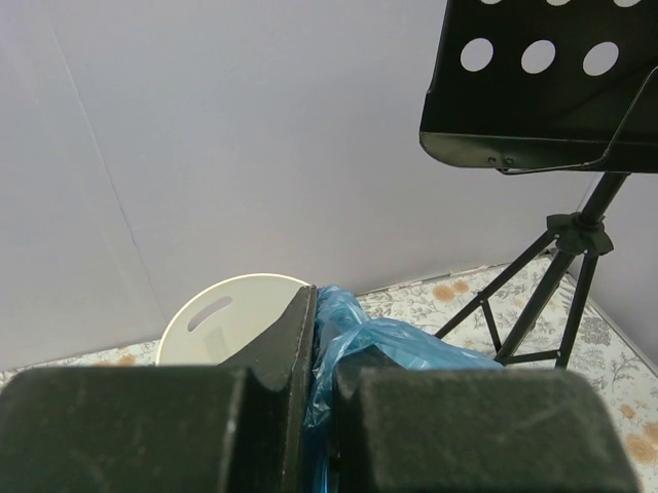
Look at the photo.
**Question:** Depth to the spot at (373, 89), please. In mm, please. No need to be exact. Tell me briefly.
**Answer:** It's about 510 millimeters away.

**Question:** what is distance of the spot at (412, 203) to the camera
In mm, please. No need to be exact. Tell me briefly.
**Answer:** Estimated at 663 millimeters.

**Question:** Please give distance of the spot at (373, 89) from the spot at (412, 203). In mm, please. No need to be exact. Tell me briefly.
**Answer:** roughly 216 millimeters

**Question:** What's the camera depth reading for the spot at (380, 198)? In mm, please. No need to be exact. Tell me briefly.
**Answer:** It's roughly 637 millimeters from the lens.

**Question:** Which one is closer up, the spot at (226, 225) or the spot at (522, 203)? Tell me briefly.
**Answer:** Going with the spot at (226, 225).

